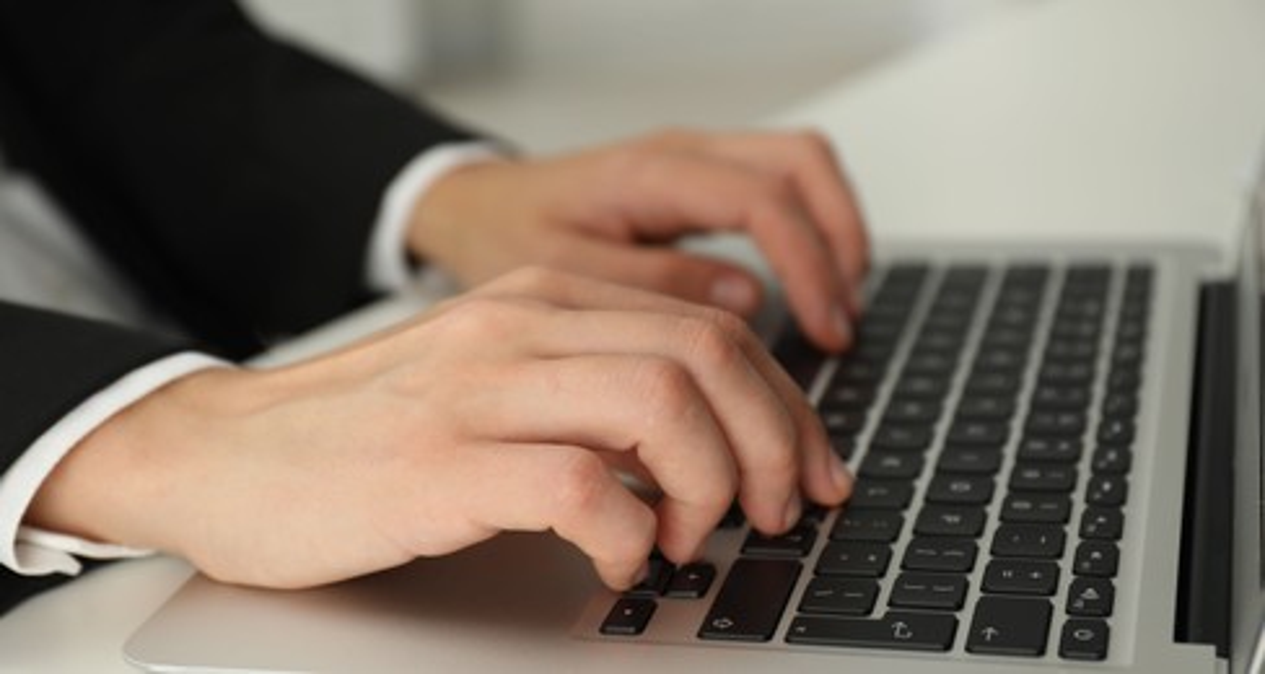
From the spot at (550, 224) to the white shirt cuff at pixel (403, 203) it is 8.3 centimeters.
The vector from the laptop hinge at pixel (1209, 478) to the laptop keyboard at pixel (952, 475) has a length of 6.9 centimeters.
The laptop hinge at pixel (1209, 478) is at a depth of 78.2 centimeters.
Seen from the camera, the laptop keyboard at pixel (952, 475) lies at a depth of 77.6 centimeters.
